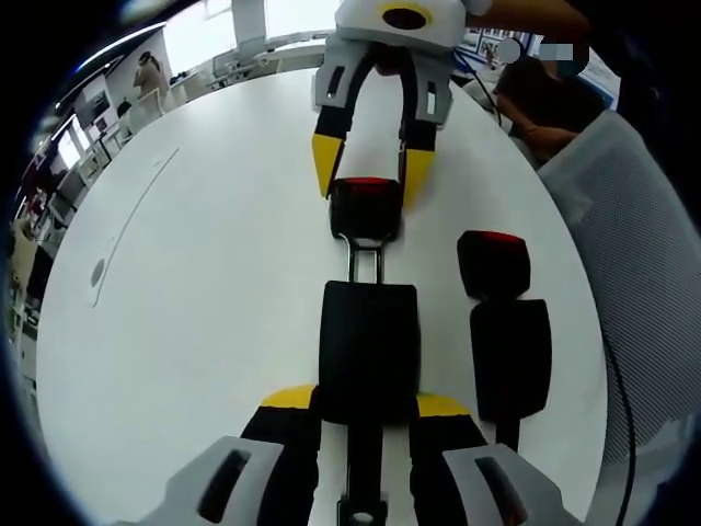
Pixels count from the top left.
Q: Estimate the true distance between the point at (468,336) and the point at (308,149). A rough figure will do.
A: approximately 0.24 m
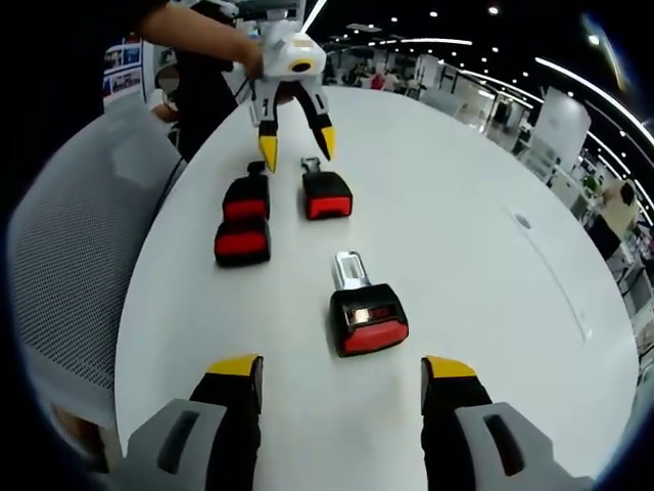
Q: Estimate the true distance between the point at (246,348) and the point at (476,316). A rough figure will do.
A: approximately 0.21 m
